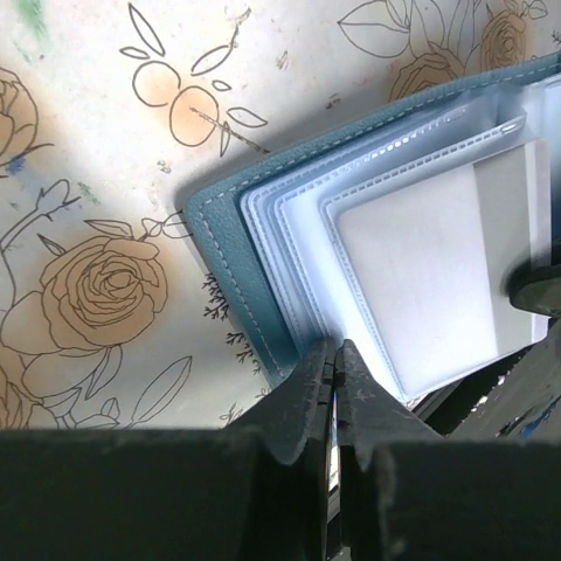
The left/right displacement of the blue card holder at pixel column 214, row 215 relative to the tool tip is 26 millimetres left.
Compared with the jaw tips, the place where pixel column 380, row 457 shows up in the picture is lower.
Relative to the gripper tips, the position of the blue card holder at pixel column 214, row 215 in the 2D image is higher.
